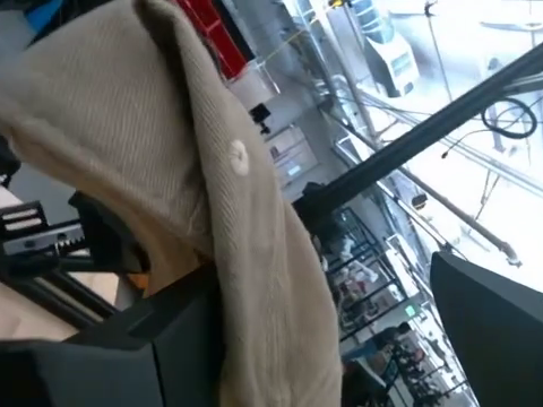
- How far is the spot at (x=448, y=265) from where the picture was taken?
Options: 17 cm | 9 cm | 33 cm | 5 cm
- 9 cm
- Where along the depth axis is the spot at (x=201, y=309), counting from the camera?
Options: 8 cm | 26 cm | 12 cm | 17 cm
- 8 cm
- delta depth the spot at (x=252, y=91) vs the spot at (x=248, y=183)?
Options: 196 cm | 683 cm | 297 cm | 450 cm
- 450 cm
- Is it the case that the spot at (x=394, y=156) is closer to the camera than the spot at (x=236, y=338)?
Options: No | Yes
- No
